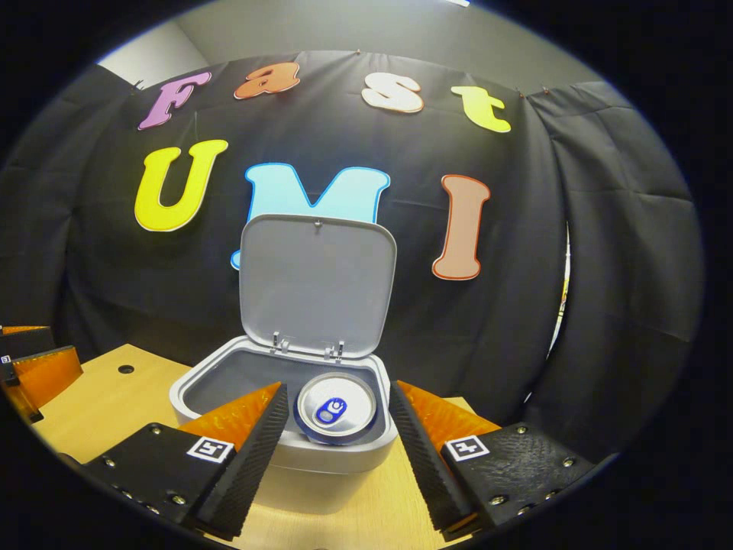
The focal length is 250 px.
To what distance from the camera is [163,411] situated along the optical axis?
0.969 feet

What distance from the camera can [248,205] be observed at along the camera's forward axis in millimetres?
479

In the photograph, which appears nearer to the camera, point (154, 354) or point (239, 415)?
point (239, 415)

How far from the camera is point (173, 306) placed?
1.577ft

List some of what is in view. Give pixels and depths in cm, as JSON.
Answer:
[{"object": "upright lid", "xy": [315, 279], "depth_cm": 28.7}, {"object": "pop can", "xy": [336, 408], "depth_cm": 11.3}]

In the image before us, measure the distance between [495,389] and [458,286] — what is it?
15.44 inches

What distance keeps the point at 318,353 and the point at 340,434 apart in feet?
0.73

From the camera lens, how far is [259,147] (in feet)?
1.55

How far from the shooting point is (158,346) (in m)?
0.49

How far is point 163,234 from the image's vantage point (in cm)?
45.5

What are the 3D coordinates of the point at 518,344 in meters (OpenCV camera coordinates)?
(0.441, 0.217, 0.566)

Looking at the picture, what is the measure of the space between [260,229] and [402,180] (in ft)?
1.23

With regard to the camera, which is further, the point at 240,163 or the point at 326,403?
the point at 240,163

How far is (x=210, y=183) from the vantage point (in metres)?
0.46

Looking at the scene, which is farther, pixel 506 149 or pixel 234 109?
pixel 506 149

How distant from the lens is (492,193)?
549mm

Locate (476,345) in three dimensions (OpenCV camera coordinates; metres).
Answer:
(0.311, 0.216, 0.598)

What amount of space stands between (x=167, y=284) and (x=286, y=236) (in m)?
0.47
